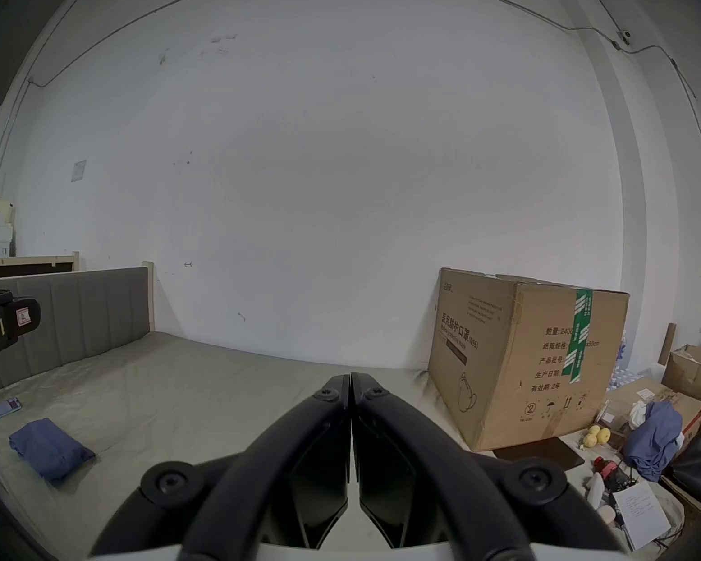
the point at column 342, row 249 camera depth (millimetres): 1134
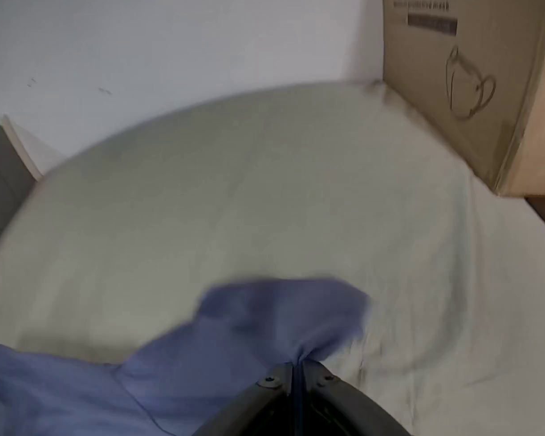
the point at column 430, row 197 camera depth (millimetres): 288
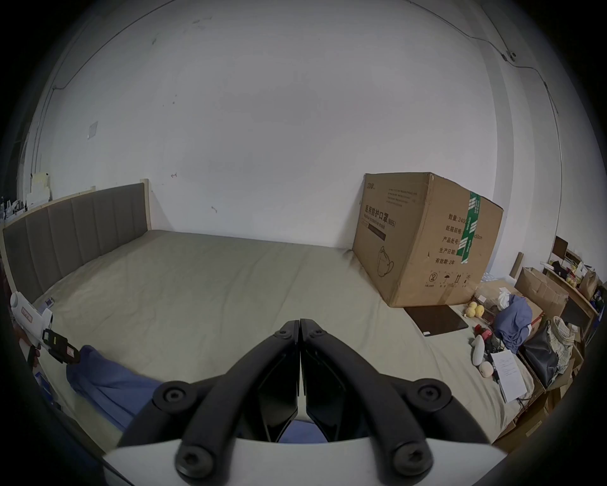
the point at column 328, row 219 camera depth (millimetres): 1104
